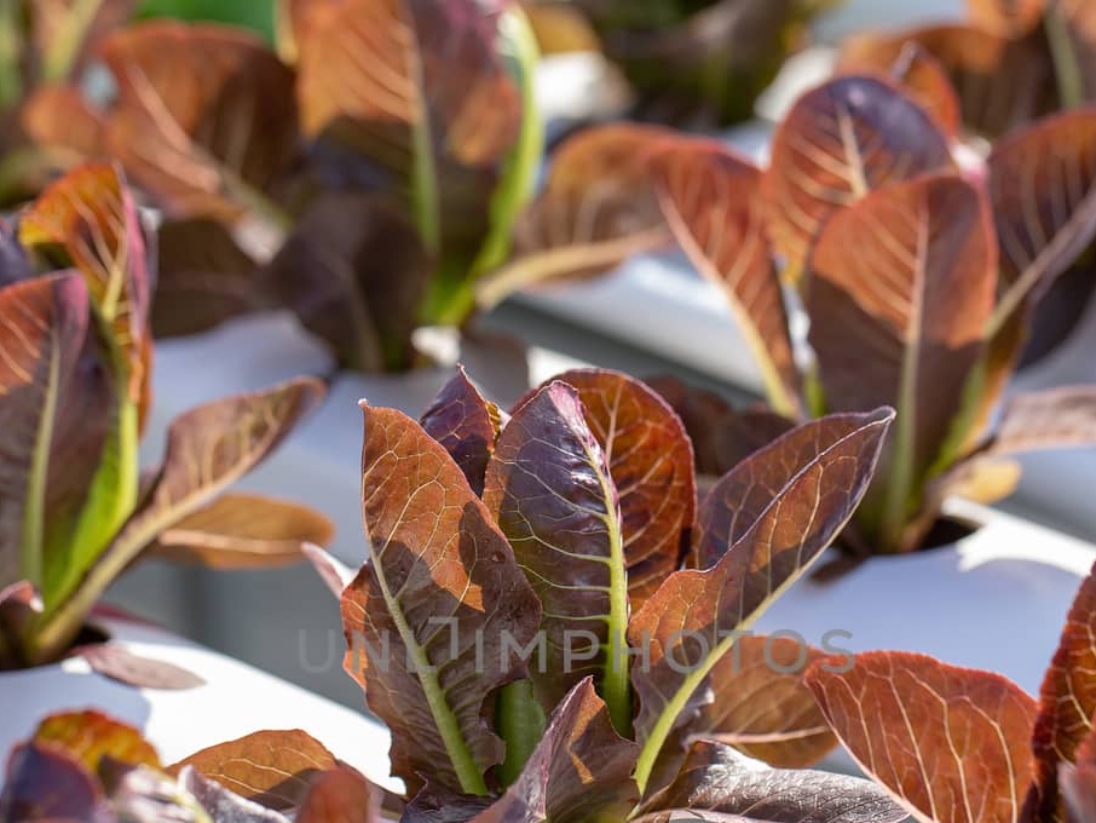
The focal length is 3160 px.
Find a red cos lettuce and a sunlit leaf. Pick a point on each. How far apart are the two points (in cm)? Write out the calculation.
Red cos lettuce: at (590, 633), depth: about 98.0 cm
Sunlit leaf: at (433, 609), depth: about 95.6 cm
Offset in the image plane: about 4.8 cm
Depth offset = 98.0 - 95.6 = 2.4 cm
Distance = sqrt(offset in the image plane^2 + depth offset^2) = sqrt(4.8^2 + 2.4^2) = 5.4 cm
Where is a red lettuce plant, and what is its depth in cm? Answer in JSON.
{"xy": [23, 420], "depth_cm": 109.5}
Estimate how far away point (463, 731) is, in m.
0.984
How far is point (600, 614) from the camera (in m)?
0.973
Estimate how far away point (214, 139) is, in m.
1.365
